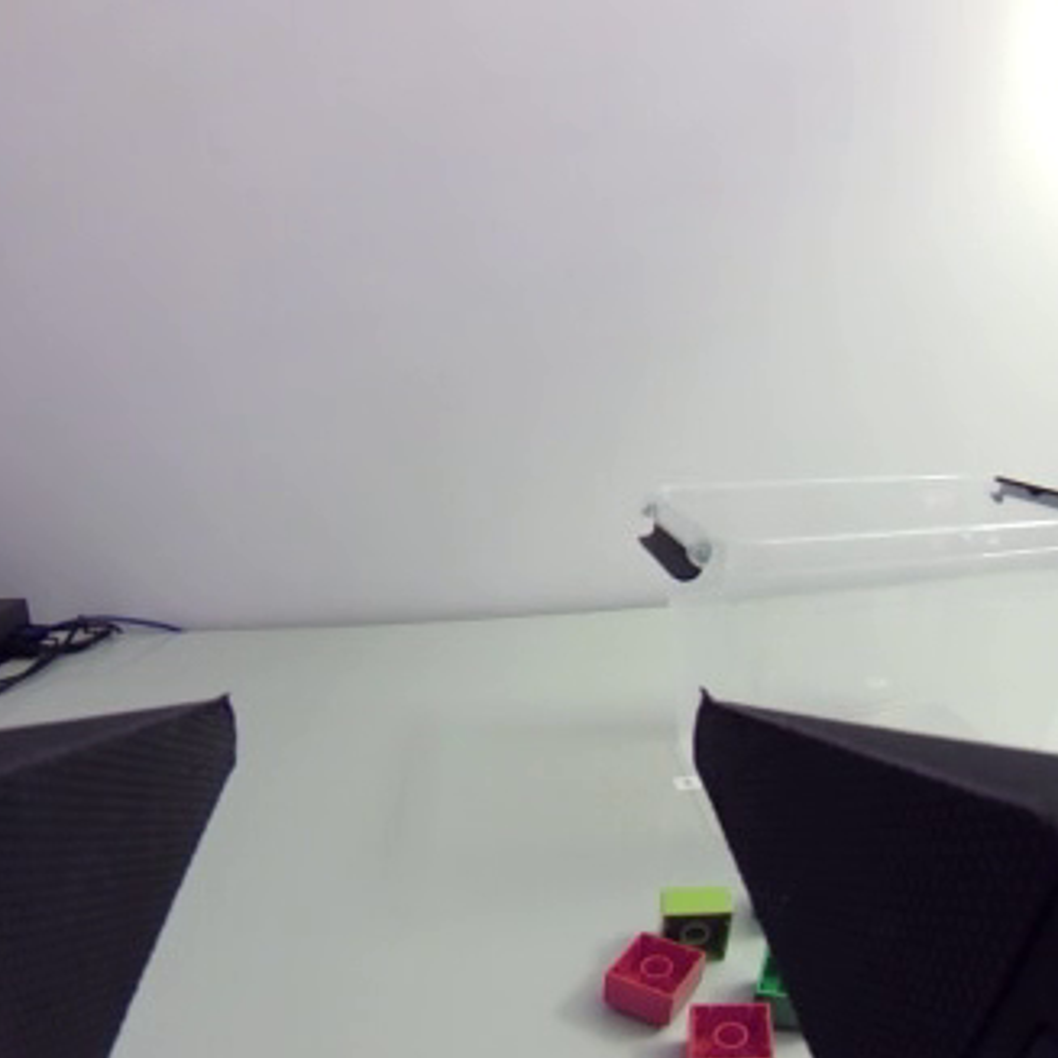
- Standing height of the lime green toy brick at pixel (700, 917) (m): 0.032
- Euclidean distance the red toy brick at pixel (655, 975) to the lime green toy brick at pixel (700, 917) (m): 0.036
